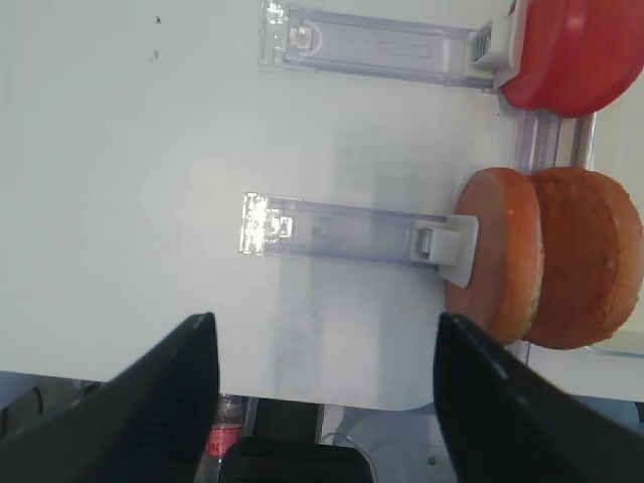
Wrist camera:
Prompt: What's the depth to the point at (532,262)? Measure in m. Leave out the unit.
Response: 0.216

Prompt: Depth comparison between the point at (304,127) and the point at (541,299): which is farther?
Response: point at (304,127)

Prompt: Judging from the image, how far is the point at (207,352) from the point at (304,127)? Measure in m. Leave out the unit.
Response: 0.219

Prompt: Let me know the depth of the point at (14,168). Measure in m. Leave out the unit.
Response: 0.305

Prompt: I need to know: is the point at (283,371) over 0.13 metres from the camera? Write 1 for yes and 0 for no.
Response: 1

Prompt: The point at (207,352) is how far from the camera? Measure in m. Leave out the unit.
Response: 0.107

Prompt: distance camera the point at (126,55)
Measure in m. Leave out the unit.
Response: 0.302

